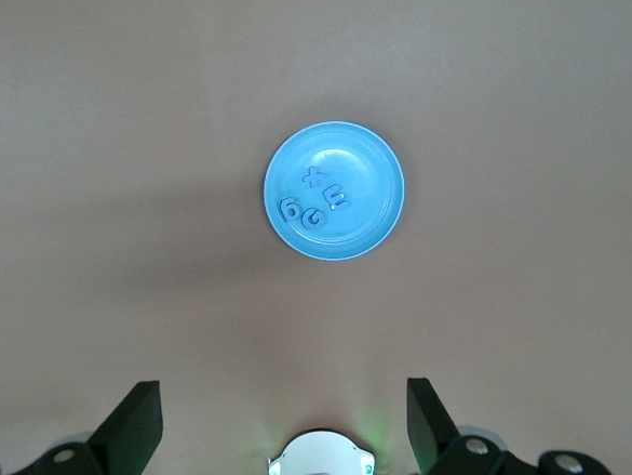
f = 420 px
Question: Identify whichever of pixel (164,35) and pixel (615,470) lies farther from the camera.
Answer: Pixel (615,470).

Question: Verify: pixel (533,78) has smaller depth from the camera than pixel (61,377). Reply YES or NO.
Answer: YES.

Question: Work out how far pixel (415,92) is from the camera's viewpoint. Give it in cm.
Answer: 57.1 centimetres.

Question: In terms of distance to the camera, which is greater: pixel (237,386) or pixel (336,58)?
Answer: Pixel (237,386).

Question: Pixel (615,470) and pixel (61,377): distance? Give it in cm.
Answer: 100.0 centimetres.

